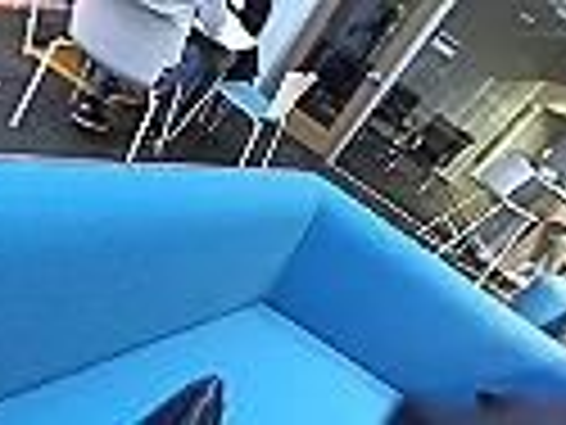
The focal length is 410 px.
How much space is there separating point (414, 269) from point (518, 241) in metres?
2.80

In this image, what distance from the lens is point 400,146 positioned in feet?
13.22

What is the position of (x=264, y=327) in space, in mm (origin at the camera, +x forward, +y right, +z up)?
(934, -42, -268)

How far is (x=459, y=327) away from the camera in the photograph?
963 millimetres

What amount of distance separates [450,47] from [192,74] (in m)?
2.53

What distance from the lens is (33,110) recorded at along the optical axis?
1.91m

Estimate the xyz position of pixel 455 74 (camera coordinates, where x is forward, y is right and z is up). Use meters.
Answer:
(3.640, 1.510, 1.214)

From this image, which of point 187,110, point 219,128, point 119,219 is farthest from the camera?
point 219,128

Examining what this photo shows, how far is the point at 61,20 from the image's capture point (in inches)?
115.68

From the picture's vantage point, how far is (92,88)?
2009mm

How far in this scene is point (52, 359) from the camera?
551 millimetres

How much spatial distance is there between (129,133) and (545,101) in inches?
136.63

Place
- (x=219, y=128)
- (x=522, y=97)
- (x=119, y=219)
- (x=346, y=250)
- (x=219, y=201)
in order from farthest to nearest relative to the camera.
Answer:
(x=522, y=97) > (x=219, y=128) > (x=346, y=250) > (x=219, y=201) > (x=119, y=219)

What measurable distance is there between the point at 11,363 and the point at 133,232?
0.22 metres

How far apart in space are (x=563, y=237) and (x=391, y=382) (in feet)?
8.54

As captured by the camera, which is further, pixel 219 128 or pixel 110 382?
pixel 219 128

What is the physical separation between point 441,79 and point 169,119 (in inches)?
102.33

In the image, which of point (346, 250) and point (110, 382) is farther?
point (346, 250)

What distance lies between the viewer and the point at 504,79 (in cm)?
373.4

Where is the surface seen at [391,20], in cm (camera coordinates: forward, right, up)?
(355.2, 93.1, 165.3)

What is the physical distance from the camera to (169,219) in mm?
592

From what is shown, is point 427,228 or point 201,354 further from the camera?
point 427,228

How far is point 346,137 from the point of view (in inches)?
152.05
